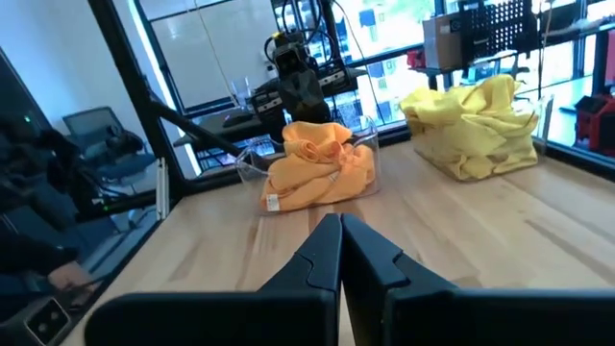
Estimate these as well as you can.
Is more or less of the yellow towel @ (471, 133) found on the photo's right half than on its left half? More.
Would turning the camera right swing it toward or away from the yellow towel @ (471, 133)? Toward.
